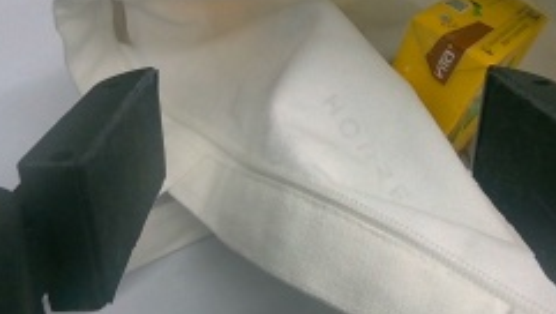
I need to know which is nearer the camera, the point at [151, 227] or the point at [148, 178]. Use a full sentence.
In the comparison between the point at [151, 227] and the point at [148, 178], the closer to the camera is the point at [148, 178].
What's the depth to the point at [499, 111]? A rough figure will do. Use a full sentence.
The camera sees the point at [499, 111] at a depth of 0.09m.
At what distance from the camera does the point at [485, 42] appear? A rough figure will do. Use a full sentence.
From where the picture was taken, the point at [485, 42] is about 0.21m away.
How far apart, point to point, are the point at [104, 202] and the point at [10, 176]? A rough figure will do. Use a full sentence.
The vector from the point at [104, 202] to the point at [10, 176] has a length of 0.22m.
